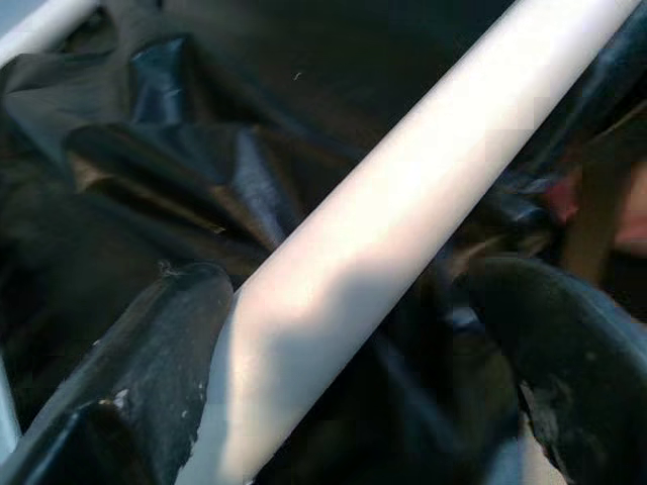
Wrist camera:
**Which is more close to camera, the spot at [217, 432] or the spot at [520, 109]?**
The spot at [217, 432] is the nearer one.

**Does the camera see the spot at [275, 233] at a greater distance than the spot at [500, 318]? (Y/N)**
Y.

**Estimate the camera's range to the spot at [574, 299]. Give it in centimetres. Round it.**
Approximately 7 centimetres.

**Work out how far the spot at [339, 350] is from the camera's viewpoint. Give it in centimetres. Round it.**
Roughly 10 centimetres.

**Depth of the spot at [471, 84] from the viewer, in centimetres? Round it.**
Roughly 12 centimetres.

